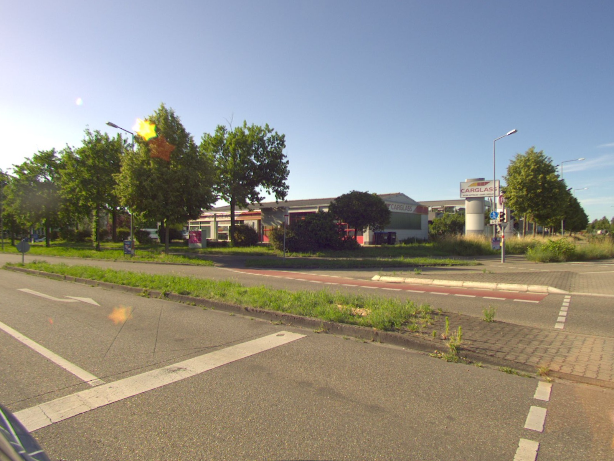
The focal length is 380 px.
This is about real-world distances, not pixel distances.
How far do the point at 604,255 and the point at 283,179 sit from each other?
2315 cm

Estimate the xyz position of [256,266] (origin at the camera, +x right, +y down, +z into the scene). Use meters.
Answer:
(-2.83, 1.97, 21.31)

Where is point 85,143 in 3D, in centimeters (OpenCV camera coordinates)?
(-1733, -661, 2992)

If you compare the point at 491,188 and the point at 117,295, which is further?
the point at 491,188

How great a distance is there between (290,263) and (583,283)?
44.7 feet

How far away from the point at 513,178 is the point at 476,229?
17.4 feet

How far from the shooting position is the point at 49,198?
121ft

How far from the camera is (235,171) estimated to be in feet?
99.1

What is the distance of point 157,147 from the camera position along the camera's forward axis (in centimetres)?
2508

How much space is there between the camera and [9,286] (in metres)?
12.2

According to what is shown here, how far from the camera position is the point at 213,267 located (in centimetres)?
2228

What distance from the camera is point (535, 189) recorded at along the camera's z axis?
30915 millimetres

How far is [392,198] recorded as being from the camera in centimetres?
4171

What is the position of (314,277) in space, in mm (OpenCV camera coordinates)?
(307, 1835, 15526)

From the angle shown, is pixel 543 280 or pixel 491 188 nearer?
pixel 543 280

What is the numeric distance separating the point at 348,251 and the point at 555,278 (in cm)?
1619

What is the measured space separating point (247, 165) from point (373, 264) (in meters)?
14.6

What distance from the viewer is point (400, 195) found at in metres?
43.2

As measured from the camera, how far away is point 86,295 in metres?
10.1

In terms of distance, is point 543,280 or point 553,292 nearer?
point 553,292

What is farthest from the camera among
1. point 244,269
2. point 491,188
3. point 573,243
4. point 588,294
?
point 491,188

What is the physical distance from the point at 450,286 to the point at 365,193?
17960 mm

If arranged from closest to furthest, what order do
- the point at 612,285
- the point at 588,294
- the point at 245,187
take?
the point at 588,294
the point at 612,285
the point at 245,187
